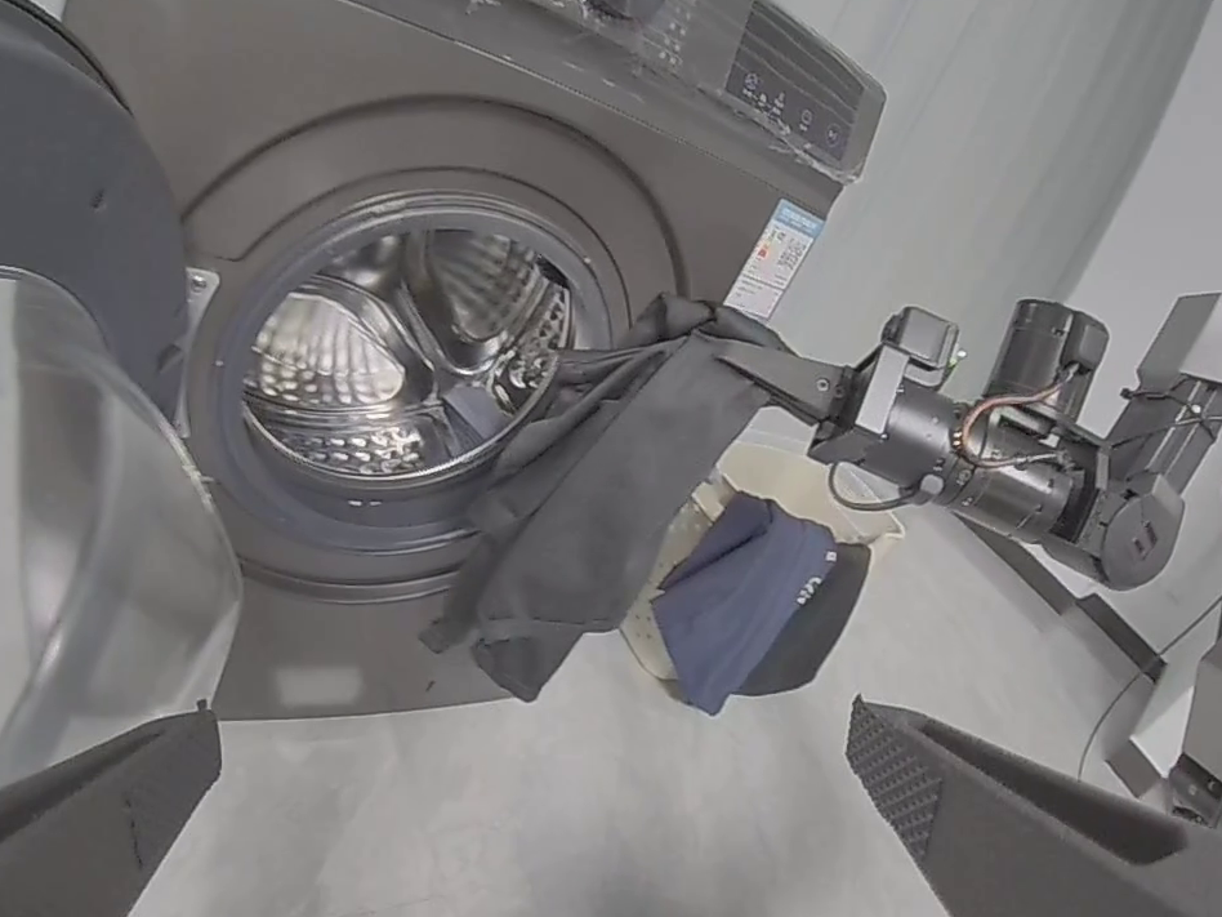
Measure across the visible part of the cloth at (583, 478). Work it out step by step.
True span ≈ 11.0 cm
Edges: (514, 433), (665, 532)
Span in pixels = √((665 - 514)² + (532 - 433)²) = 181 px
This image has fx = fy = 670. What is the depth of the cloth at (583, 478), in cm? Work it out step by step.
Distance from the camera = focal length × true span / span in pixels = 670 × 11.0 / 181 = 40.7 cm
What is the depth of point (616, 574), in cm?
39.2
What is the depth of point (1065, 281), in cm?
187.8
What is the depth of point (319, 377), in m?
0.772
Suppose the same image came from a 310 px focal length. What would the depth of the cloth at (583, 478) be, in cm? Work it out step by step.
Distance from the camera = focal length × true span / span in pixels = 310 × 11.0 / 181 = 18.8 cm
